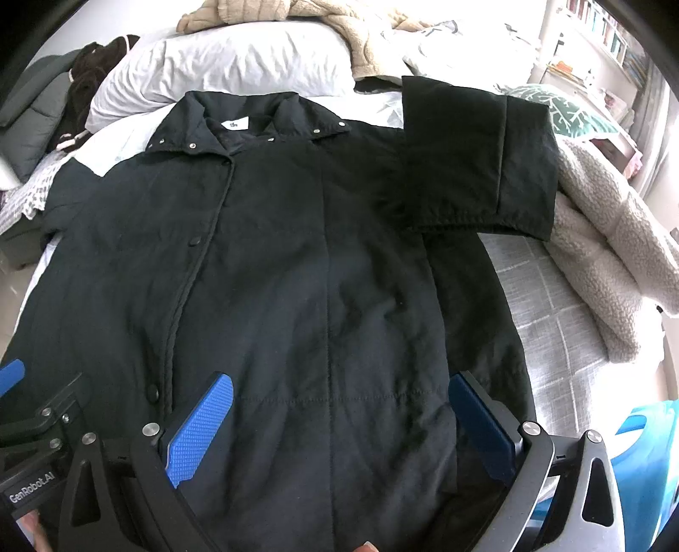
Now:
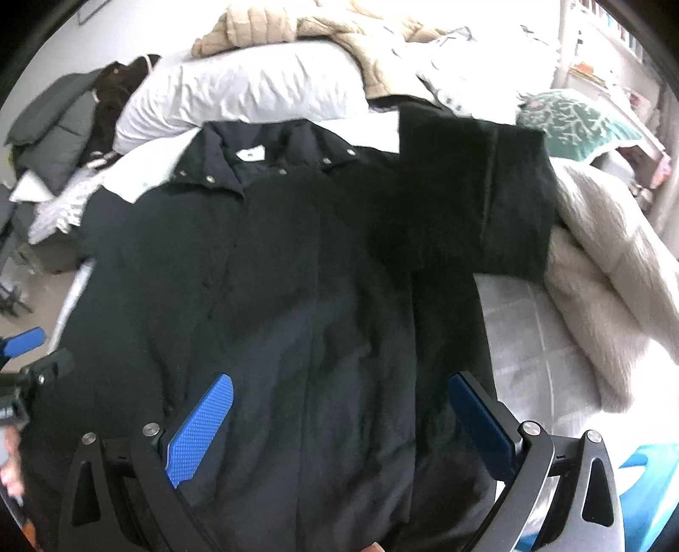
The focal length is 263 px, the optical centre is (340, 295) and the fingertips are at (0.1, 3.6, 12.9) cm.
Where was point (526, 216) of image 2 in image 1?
[535, 178]
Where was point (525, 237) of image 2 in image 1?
[535, 197]
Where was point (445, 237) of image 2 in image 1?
[462, 193]
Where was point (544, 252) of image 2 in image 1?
[551, 213]
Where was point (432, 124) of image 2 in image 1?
[440, 91]
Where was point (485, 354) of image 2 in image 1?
[507, 311]
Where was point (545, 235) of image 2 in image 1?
[552, 197]
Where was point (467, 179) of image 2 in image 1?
[480, 141]
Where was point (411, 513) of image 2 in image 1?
[458, 481]
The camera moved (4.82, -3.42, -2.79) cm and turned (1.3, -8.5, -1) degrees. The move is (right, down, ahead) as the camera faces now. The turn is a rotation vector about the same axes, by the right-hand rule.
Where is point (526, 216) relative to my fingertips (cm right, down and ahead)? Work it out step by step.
In image 1: (535, 178)
Lens distortion: too large to triangulate
Estimated depth: about 17.6 cm
Right of the camera: about 16.0 cm
Down from the camera: about -6.8 cm
Offset = (right, down, depth) - fingertips = (16.0, -6.8, 17.6) - (0.1, 3.6, 12.9) = (15.9, -10.4, 4.7) cm
Would closing now pinch that exact spot? no
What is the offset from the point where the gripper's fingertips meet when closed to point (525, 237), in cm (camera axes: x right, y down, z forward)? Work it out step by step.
In image 1: (535, 197)
Lens distortion: too large to triangulate
Estimated depth: about 18.2 cm
Right of the camera: about 16.1 cm
Down from the camera: about -5.0 cm
Offset = (right, down, depth) - fingertips = (16.1, -5.0, 18.2) - (0.1, 3.6, 12.9) = (16.0, -8.6, 5.3) cm
Would closing now pinch that exact spot? no
